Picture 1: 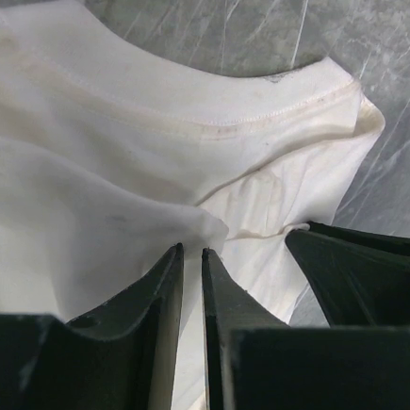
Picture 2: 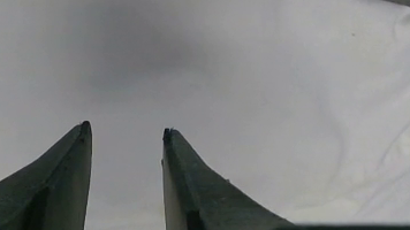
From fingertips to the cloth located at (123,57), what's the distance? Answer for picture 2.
0.051 metres

